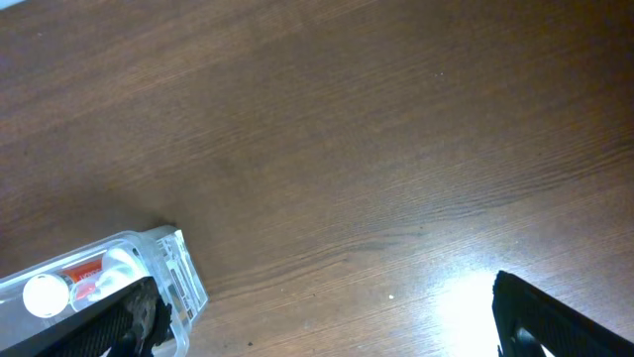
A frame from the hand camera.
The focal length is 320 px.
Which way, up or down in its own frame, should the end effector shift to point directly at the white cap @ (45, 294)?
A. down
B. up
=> A
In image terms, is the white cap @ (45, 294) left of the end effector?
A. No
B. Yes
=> B
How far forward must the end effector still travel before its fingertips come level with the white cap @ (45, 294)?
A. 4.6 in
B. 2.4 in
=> A
